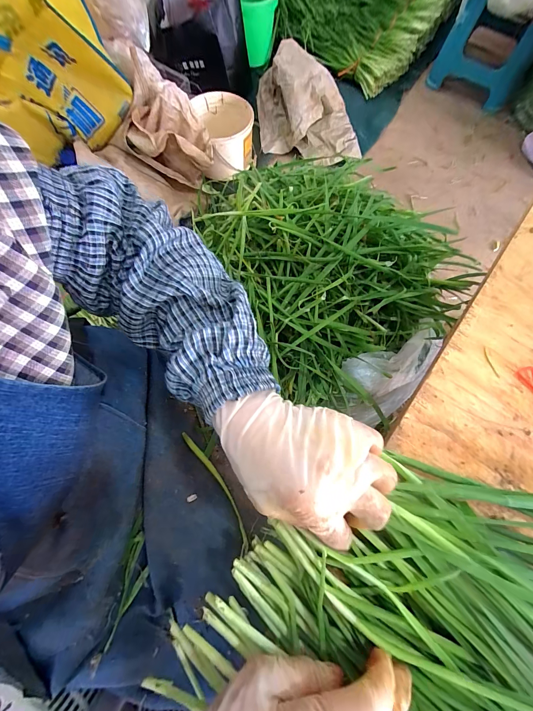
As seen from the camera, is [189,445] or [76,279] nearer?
[76,279]

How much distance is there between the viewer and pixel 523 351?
0.940 feet

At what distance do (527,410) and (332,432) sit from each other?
0.738 ft

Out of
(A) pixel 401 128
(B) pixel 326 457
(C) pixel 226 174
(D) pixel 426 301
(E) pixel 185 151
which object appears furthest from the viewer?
(A) pixel 401 128

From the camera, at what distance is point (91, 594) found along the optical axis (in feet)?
0.951

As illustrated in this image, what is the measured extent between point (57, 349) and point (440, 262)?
556mm

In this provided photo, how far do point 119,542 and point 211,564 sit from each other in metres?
0.100

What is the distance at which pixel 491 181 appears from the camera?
37.39 inches

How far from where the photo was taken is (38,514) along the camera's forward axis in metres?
0.210

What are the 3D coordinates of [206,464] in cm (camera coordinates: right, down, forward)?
(-7.0, 12.8, 33.1)

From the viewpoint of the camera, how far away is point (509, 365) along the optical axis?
0.282 m

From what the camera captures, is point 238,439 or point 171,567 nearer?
point 238,439

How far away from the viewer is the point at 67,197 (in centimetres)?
19.9

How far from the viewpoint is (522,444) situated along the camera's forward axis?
0.860ft

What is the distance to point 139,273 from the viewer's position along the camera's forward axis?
216 mm

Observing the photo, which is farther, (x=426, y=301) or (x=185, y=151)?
(x=185, y=151)

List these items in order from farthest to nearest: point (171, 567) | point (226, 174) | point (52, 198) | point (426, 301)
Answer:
point (226, 174)
point (426, 301)
point (171, 567)
point (52, 198)

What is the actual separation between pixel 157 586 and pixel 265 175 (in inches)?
23.62

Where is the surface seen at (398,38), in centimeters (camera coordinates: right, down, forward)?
(44.3, -106.1, 94.2)

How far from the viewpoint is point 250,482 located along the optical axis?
17.9cm

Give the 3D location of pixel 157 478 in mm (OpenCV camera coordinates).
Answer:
(-120, 135, 308)

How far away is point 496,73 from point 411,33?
0.324 meters

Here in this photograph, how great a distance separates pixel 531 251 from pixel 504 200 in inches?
34.59
